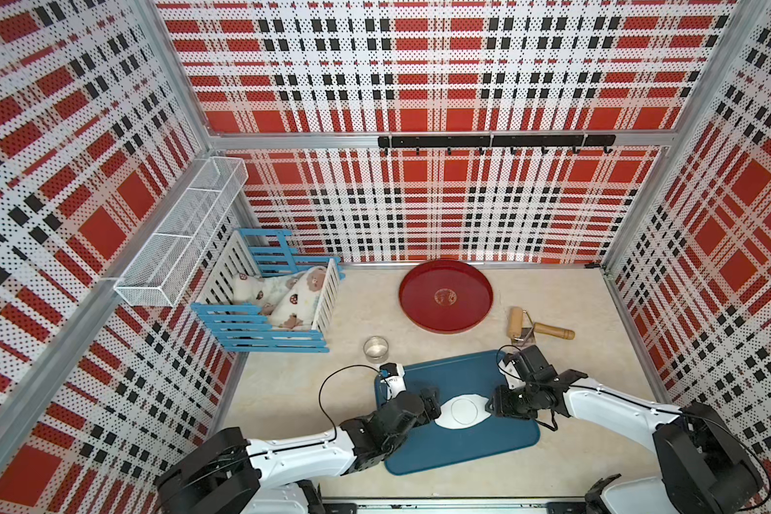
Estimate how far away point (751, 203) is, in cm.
73.2
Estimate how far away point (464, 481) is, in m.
0.810
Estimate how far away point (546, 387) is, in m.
0.662
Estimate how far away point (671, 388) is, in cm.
98.0
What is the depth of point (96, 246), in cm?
61.5
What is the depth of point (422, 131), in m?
0.913
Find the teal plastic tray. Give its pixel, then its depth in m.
(379, 395), 0.934 m
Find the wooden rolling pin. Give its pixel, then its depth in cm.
(521, 326), 105.3 cm
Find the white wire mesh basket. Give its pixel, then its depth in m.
(159, 272), 0.704 m
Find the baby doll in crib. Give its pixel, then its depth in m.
(289, 300), 1.058 m
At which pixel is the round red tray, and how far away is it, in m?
(451, 296), 1.143 m
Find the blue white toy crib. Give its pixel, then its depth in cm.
(253, 294), 105.4 cm
